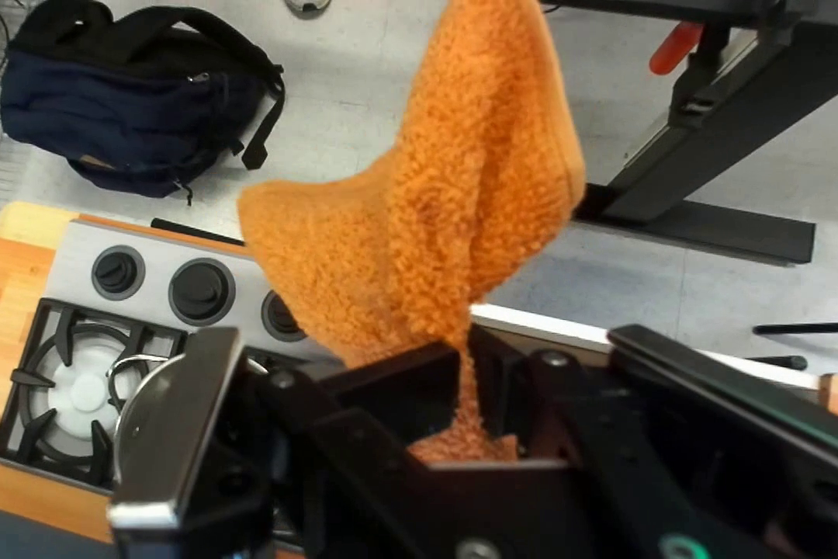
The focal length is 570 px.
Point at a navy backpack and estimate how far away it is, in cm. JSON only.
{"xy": [134, 92], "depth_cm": 83.8}
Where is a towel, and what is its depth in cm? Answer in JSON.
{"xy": [438, 245], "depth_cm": 15.1}
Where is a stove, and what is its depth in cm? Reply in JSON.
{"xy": [141, 288], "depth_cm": 51.0}
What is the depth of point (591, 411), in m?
0.104
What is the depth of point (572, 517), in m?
0.080
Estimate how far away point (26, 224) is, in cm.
54.9
